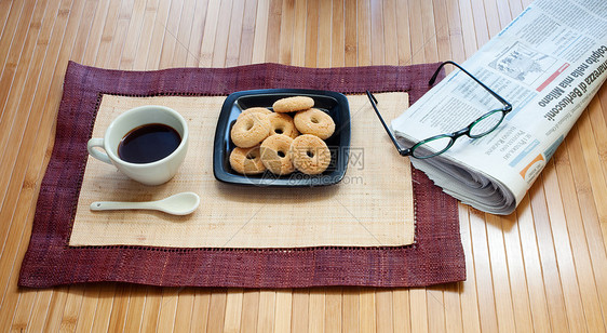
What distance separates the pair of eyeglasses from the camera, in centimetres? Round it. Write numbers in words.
seventy-one centimetres
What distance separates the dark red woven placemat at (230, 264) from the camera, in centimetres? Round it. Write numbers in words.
sixty-seven centimetres
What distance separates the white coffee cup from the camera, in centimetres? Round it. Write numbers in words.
sixty-nine centimetres
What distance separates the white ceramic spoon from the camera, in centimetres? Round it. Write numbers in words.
seventy centimetres
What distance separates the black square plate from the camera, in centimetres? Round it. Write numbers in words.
seventy-four centimetres
